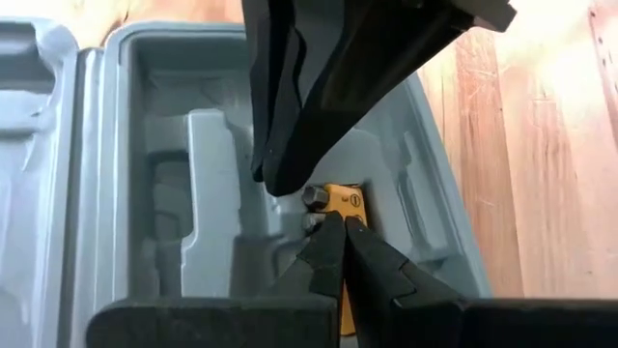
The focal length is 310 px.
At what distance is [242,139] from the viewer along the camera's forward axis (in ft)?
0.438

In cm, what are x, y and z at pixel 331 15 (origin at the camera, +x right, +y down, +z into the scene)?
(0.5, -3.9, 7.6)

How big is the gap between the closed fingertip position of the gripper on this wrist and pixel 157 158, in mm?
84

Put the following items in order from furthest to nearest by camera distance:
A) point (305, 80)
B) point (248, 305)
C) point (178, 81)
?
point (178, 81), point (305, 80), point (248, 305)

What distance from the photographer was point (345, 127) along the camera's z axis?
95 mm

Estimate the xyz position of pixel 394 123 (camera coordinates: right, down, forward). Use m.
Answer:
(0.036, -0.024, 0.136)

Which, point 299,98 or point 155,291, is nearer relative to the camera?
point 299,98

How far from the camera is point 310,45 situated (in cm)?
8.0

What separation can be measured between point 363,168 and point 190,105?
8.2cm

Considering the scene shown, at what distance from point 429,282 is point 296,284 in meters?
0.027

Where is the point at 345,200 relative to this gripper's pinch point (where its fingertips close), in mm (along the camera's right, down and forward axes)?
(3, -10, 17)

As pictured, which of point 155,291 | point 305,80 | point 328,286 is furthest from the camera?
point 155,291

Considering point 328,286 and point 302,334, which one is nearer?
point 302,334

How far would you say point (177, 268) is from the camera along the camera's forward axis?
0.124 m

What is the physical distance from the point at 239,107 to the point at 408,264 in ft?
0.338

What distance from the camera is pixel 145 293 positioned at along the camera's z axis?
0.113 m

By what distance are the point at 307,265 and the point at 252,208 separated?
60mm

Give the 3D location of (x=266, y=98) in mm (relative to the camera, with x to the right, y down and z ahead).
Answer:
(-13, -24, 94)

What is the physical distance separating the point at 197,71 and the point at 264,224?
7.8 cm

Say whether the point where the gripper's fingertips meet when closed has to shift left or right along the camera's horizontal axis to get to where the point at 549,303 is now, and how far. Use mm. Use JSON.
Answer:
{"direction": "right", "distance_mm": 17}

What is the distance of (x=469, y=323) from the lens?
0.035m

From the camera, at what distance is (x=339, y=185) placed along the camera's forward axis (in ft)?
0.424

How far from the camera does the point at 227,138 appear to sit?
13.1 cm

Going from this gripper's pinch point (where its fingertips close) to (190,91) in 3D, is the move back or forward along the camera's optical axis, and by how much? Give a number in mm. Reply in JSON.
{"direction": "forward", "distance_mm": 32}

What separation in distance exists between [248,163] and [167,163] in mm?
36

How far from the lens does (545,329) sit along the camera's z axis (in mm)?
35

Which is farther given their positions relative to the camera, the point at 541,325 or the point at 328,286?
the point at 328,286
